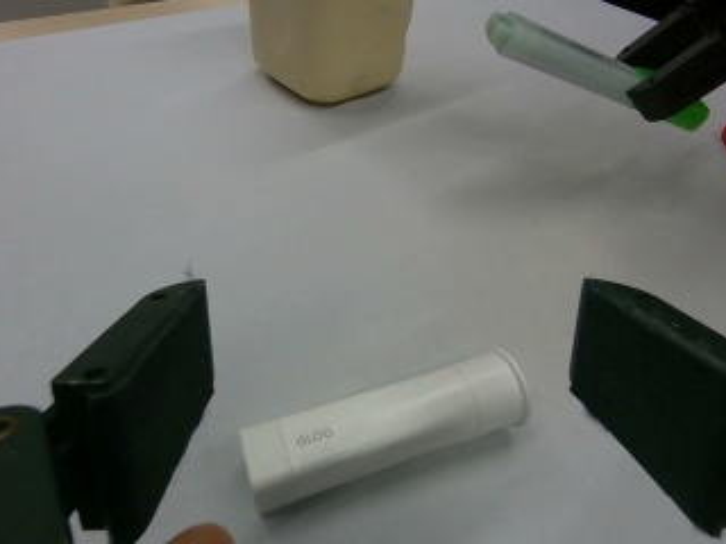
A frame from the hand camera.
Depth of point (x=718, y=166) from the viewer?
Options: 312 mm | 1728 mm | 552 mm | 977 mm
312 mm
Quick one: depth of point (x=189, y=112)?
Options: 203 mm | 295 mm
295 mm
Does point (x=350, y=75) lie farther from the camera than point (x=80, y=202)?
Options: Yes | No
Yes
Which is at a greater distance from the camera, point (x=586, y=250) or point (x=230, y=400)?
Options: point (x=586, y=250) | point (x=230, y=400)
point (x=586, y=250)
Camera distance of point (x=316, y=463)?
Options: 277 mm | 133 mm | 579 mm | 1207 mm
133 mm
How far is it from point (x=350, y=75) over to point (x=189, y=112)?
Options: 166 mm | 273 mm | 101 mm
101 mm
